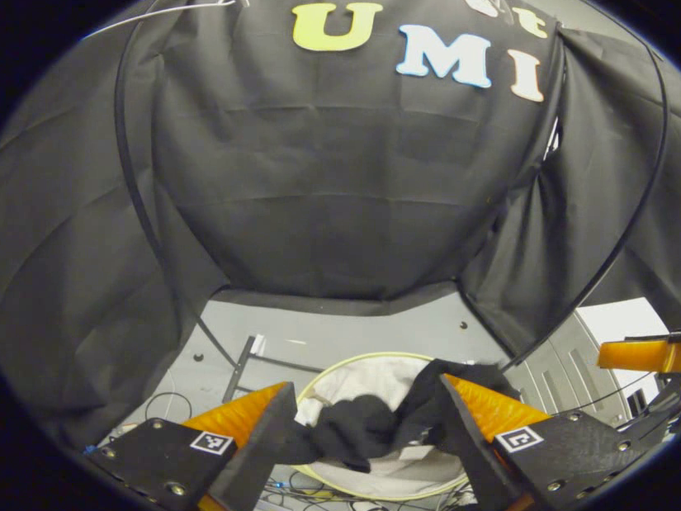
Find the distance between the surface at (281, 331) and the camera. 108.4 cm
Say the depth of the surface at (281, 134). 77.4 cm
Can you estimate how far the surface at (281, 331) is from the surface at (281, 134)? 88.5 cm
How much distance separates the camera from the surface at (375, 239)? 100.9 cm
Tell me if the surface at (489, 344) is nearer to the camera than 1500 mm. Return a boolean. true
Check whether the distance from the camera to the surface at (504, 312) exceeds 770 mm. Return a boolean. true
